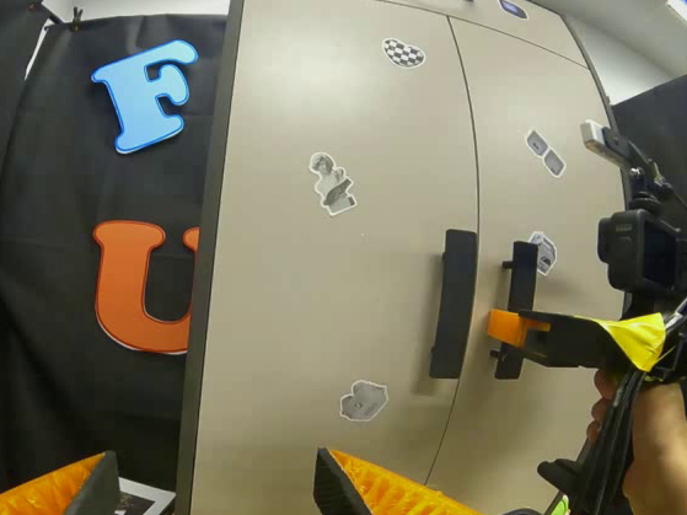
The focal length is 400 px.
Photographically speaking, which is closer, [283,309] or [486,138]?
[283,309]

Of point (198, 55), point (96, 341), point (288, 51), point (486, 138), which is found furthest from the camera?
point (198, 55)

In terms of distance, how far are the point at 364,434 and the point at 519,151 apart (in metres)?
0.351

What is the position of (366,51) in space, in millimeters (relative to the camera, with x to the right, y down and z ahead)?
(40, -238, 355)

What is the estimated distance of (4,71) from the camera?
1.625 ft

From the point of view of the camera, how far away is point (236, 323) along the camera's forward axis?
0.306 m

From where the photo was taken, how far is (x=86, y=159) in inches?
25.97

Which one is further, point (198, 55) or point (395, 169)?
point (198, 55)

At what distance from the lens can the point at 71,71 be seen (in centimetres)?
65.8

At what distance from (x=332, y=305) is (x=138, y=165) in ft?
1.961

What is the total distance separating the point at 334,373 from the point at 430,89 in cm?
32.3

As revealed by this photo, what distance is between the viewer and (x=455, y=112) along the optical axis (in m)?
0.368

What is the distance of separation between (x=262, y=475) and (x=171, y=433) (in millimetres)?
464

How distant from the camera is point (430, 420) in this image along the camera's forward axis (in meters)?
0.336

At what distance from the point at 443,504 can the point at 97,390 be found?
0.750 m

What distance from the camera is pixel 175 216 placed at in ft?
2.302

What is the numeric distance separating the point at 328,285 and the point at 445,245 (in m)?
0.105

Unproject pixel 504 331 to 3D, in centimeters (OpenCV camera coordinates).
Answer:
(13.8, 6.4, 30.5)

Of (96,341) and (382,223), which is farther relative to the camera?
(96,341)

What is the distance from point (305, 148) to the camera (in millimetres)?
330

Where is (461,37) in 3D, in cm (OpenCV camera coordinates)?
(16.1, -29.0, 38.6)

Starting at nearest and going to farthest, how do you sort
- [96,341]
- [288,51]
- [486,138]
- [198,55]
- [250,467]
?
[250,467], [288,51], [486,138], [96,341], [198,55]

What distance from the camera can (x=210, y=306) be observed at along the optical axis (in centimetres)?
30.2
